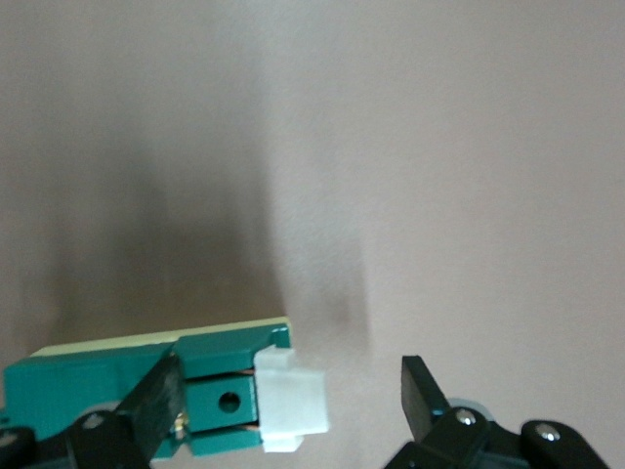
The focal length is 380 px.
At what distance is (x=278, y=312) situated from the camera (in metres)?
0.20

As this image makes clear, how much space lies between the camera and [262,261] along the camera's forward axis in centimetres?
20.0

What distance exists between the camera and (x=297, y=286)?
203mm

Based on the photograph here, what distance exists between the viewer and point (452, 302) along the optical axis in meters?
0.22

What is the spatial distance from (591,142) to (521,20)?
0.09m

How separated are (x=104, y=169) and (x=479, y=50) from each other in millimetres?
220

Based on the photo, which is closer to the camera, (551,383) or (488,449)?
(488,449)

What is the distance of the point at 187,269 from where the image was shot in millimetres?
193

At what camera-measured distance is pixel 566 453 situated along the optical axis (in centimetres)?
8.9

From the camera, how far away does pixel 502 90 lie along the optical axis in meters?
0.23

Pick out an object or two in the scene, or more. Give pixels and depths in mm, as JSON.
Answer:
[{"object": "switch", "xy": [217, 367], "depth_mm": 150}]

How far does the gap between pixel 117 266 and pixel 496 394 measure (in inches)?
8.80

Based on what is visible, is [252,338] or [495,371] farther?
[495,371]

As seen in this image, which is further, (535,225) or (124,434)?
(535,225)

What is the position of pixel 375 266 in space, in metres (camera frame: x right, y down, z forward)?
(0.034, 0.017, 0.210)

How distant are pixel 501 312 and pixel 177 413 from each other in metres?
0.18

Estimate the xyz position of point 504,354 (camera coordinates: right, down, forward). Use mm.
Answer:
(113, 70, 224)

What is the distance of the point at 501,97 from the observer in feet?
0.74
